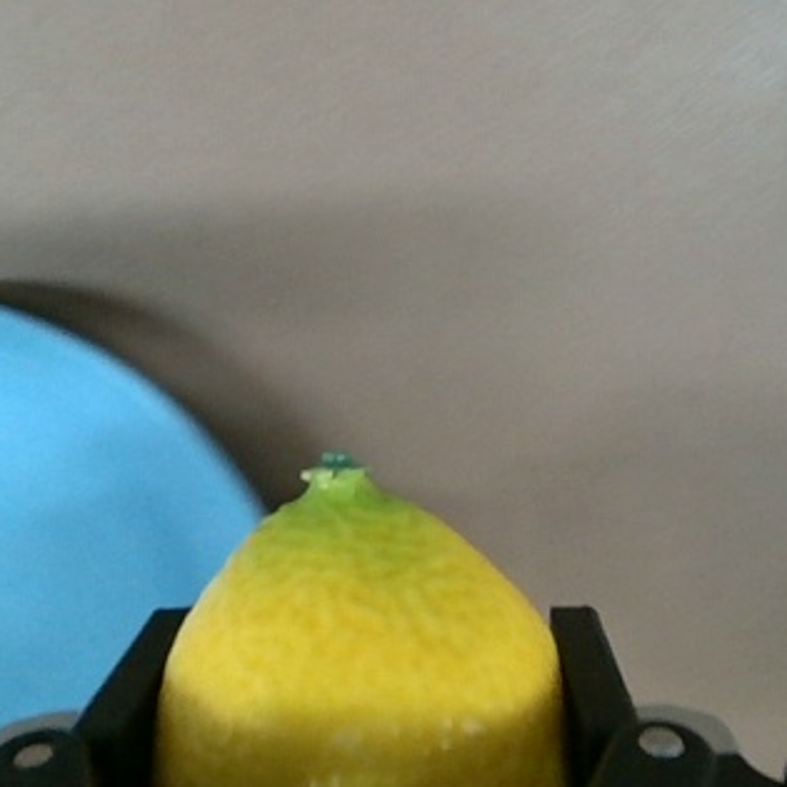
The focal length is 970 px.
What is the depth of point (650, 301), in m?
0.243
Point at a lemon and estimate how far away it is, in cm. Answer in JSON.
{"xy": [358, 735], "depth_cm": 11.5}
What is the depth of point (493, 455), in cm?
25.1
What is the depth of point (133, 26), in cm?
23.7
